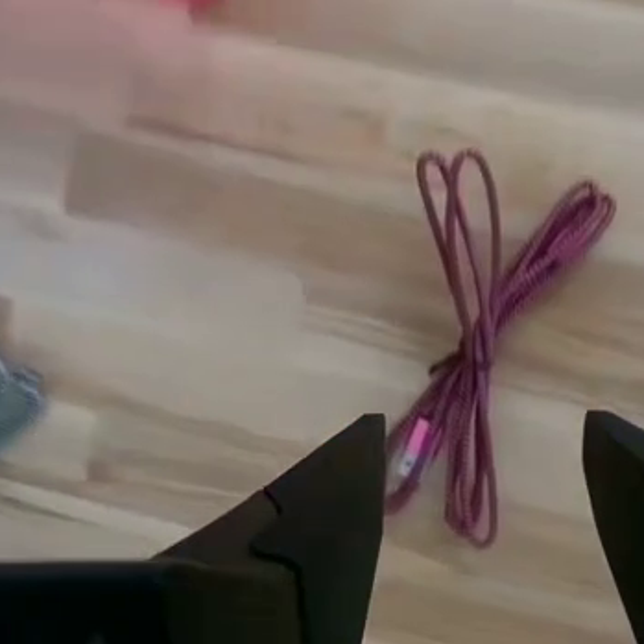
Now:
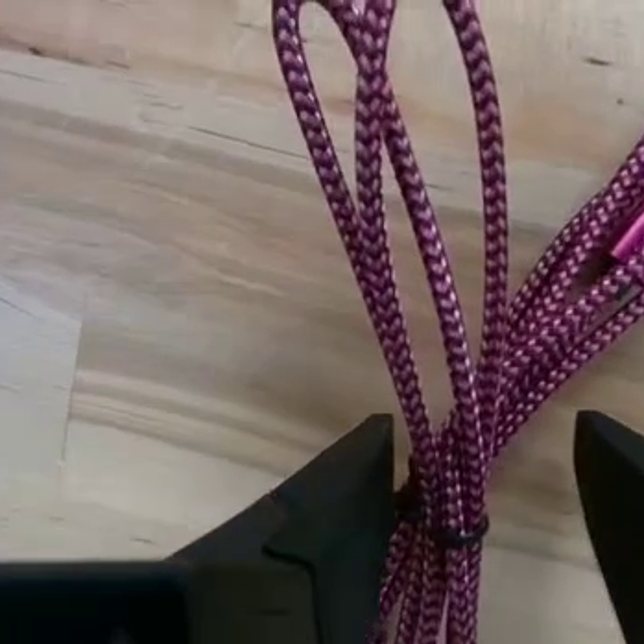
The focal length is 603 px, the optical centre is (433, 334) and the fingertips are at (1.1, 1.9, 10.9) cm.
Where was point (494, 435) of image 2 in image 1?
[496, 327]
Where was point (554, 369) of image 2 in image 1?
[521, 300]
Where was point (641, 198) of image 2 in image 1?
[557, 228]
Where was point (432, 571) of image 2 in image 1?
[470, 383]
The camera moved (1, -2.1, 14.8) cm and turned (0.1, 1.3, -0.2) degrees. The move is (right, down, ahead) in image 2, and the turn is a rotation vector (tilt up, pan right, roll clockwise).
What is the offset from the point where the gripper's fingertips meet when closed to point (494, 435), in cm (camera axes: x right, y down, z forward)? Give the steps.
Match in image 1: (496, 327)
Lens distortion: small
Corrected for the turn = (496, 327) rotated by (-0.1, -1.3, 0.2) degrees = (482, 328)
Disparity in y = 328 - 435 = -107 px
Pixels from centre = 328 - 334 = -6 px
Depth = (focal length · move down - pixels from centre · move ahead) / disparity = (603 · (-2.1) - (-6) · 14.8) / (-107) = (-1266.3 - (-88.8)) / (-107) = -1177.5 / (-107) = 11.0 cm
Right of the camera = (x - centre x) · depth / focal length = (494 - 433) · 11.0 / 603 = 1.1 cm
Down from the camera = (y - centre y) · depth / focal length = (435 - 334) · 11.0 / 603 = 1.8 cm
From the fingertips = (right, down, depth) - fingertips = (1.1, 1.8, 11.0) - (1.1, 1.9, 10.9) = (0.0, -0.1, 0.1) cm
Would the fingertips close on that exact spot? yes
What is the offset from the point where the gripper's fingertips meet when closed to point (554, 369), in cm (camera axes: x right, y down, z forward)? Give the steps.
Match in image 1: (521, 300)
Lens distortion: small
Corrected for the turn = (521, 300) rotated by (-0.1, -1.3, 0.2) degrees = (507, 301)
Disparity in y = 301 - 369 = -68 px
Pixels from centre = 301 - 334 = -33 px
Depth = (focal length · move down - pixels from centre · move ahead) / disparity = (603 · (-2.1) - (-33) · 14.8) / (-68) = (-1266.3 - (-488.4)) / (-68) = -777.9 / (-68) = 11.4 cm
Right of the camera = (x - centre x) · depth / focal length = (554 - 433) · 11.4 / 603 = 2.3 cm
Down from the camera = (y - centre y) · depth / focal length = (369 - 334) · 11.4 / 603 = 0.7 cm
From the fingertips = (right, down, depth) - fingertips = (2.3, 0.7, 11.4) - (1.1, 1.9, 10.9) = (1.2, -1.2, 0.5) cm
Would the fingertips close on that exact spot? maybe
